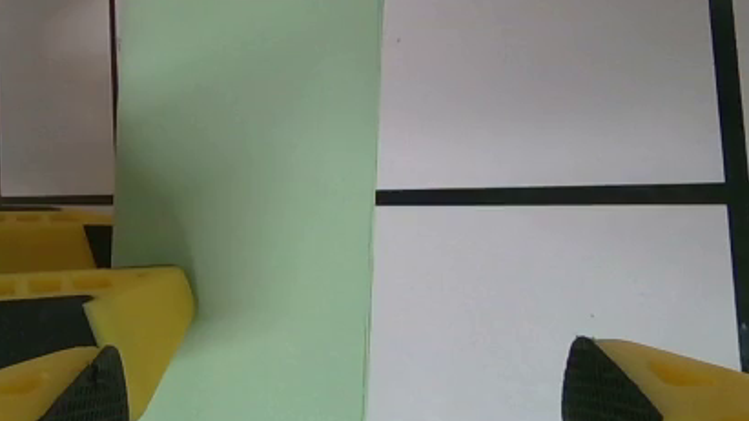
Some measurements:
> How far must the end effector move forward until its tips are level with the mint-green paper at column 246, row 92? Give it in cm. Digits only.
12.7
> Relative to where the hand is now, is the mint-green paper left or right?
left
